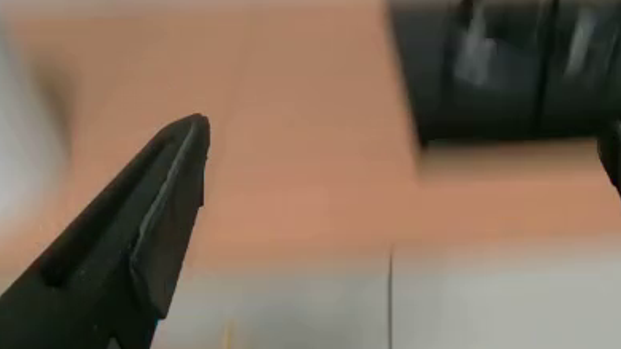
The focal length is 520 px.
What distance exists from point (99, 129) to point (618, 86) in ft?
1.815

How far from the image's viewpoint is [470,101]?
1.739 ft

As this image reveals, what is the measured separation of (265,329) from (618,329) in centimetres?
37.4

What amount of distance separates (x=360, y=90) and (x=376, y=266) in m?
0.216

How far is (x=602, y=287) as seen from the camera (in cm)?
46.6

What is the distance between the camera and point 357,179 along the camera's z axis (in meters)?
0.458

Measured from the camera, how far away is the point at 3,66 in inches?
17.33

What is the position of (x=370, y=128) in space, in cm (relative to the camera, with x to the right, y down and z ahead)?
(6.0, -4.6, 51.4)

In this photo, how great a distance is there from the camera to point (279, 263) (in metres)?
0.405

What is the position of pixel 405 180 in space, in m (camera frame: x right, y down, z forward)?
(0.083, 0.006, 0.450)

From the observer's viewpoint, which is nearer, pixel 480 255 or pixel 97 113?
pixel 480 255

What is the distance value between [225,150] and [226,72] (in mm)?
155

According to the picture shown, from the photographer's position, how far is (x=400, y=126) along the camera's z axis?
50.9 cm

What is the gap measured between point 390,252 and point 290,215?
0.087m

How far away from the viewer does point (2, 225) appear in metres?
0.461

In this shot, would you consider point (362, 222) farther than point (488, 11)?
No

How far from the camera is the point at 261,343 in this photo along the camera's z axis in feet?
1.712

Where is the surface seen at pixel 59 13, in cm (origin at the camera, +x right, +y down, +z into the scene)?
(-37.6, -24.5, 81.9)

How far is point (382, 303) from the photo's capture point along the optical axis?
480 mm

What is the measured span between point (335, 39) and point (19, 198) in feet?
1.287
